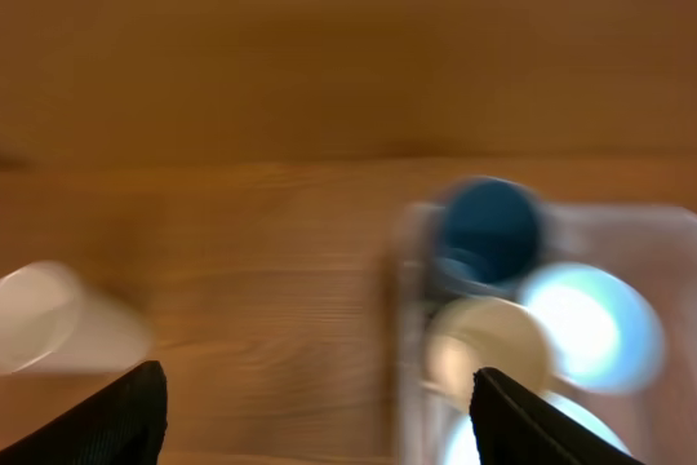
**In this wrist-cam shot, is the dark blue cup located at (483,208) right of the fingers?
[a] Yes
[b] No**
a

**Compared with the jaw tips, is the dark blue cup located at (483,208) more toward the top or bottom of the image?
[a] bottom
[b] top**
b

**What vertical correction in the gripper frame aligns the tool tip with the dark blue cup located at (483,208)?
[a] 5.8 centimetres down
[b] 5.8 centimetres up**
a

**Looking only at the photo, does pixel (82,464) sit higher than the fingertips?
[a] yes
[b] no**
b

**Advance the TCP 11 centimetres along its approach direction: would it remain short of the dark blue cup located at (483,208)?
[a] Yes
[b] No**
a

